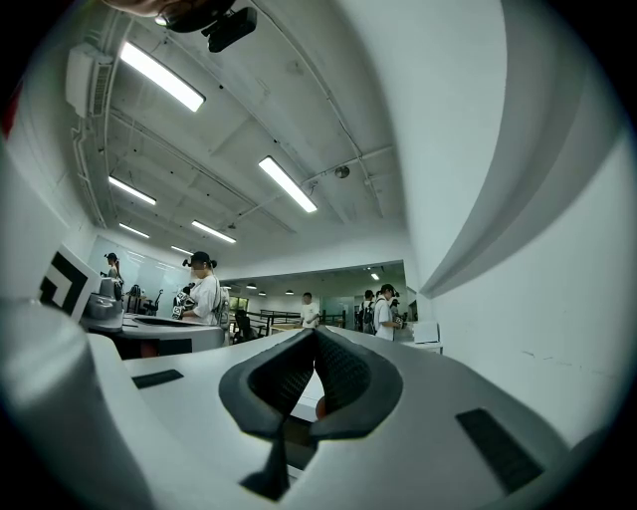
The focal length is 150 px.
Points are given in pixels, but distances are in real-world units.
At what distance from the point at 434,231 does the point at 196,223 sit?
4106 mm

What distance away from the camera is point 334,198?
273.3 centimetres

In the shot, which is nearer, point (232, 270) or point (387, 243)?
point (387, 243)

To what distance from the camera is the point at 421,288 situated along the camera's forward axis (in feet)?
6.00

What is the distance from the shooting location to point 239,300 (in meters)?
5.66

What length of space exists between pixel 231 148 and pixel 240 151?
157 mm

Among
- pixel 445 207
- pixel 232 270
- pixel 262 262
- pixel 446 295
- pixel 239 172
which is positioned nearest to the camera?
pixel 445 207

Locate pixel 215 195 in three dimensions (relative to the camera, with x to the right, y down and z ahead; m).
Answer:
(-2.478, -1.349, 3.097)

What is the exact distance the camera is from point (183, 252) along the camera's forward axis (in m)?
5.23

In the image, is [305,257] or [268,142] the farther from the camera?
[305,257]

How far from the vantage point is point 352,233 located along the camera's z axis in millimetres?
3290

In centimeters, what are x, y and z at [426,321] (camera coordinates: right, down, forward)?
(179.2, 115.4, 204.0)

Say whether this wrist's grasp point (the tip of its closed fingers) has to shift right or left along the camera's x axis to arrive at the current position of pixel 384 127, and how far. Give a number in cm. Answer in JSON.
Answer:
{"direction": "right", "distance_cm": 79.4}

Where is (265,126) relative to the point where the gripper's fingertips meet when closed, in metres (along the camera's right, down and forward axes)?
(-0.638, -1.585, 1.355)

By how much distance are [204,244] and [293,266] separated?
4.94 m

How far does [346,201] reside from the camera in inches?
111.13

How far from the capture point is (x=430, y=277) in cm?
122.5

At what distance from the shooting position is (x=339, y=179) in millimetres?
2315

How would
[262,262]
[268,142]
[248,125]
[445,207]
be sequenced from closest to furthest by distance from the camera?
[445,207] → [248,125] → [268,142] → [262,262]

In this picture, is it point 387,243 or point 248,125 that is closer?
point 248,125

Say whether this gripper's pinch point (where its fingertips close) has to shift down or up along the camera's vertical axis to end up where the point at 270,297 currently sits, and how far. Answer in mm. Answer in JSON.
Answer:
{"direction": "down", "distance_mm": 1644}

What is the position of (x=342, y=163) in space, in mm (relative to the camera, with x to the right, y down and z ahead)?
(328, -1165, 1817)

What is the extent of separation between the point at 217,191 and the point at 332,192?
2658 millimetres

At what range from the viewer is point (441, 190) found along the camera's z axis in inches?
23.01

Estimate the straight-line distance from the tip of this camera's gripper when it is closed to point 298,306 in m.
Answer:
5.09

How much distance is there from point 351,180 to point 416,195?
1.36m

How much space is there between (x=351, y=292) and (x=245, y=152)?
468.5cm
